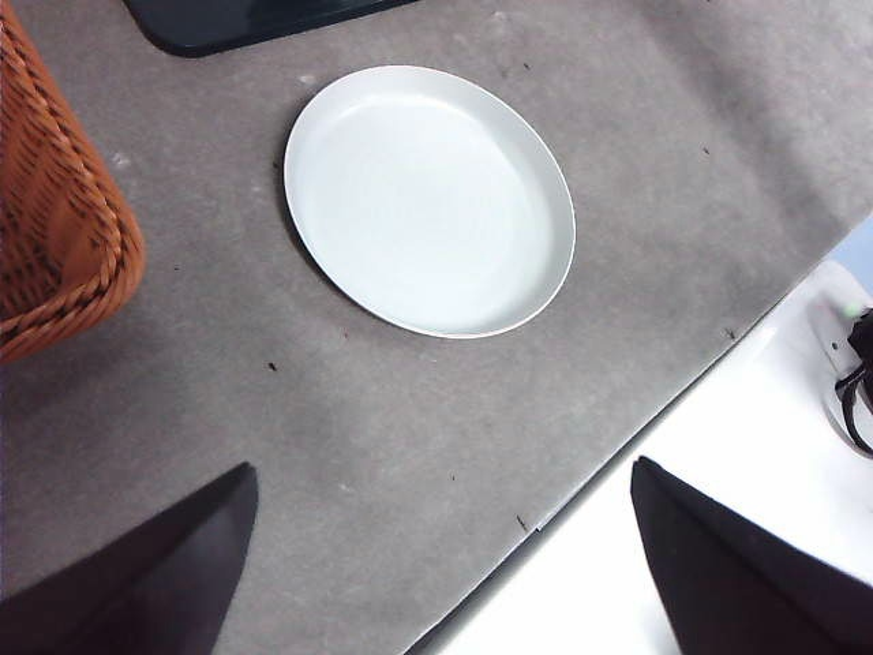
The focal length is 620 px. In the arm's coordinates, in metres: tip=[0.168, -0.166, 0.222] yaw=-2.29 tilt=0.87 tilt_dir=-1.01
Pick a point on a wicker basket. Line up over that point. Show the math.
Wicker basket: at (71, 239)
Going straight down, the gripper lands at: (315, 571)
Gap right in the picture ≈ -0.123 m
Gap up in the picture ≈ 0.130 m
Picture right, in the arm's axes = (cos(yaw), sin(yaw)) = (cos(-2.29), sin(-2.29)) = (-0.659, -0.752)
Picture up, in the arm's axes = (-sin(yaw), cos(yaw)) = (0.752, -0.659)
Move = gap right × picture right + gap up × picture up = -0.123 × (-0.659, -0.752) + 0.130 × (0.752, -0.659) = (0.179, 0.007) m
Goal = tip + move = (0.168, -0.166) + (0.179, 0.007) = (0.347, -0.159) m
Distance to move = √(0.179² + 0.007²) = 0.179 m
Lined up before moving (within 0.02 m)? 0.179 ≥ 0.02, so no
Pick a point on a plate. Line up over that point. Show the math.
Plate: at (431, 205)
Going straight down, the gripper lands at: (315, 571)
Gap right in the picture ≈ 0.053 m
Gap up in the picture ≈ 0.216 m
Picture right, in the arm's axes = (cos(yaw), sin(yaw)) = (cos(-2.29), sin(-2.29)) = (-0.659, -0.752)
Picture up, in the arm's axes = (-sin(yaw), cos(yaw)) = (0.752, -0.659)
Move = gap right × picture right + gap up × picture up = 0.053 × (-0.659, -0.752) + 0.216 × (0.752, -0.659) = (0.128, -0.182) m
Goal = tip + move = (0.168, -0.166) + (0.128, -0.182) = (0.296, -0.348) m
Distance to move = √(0.128² + (-0.182)²) = 0.223 m
Lined up before moving (within 0.02 m)? 0.223 ≥ 0.02, so no
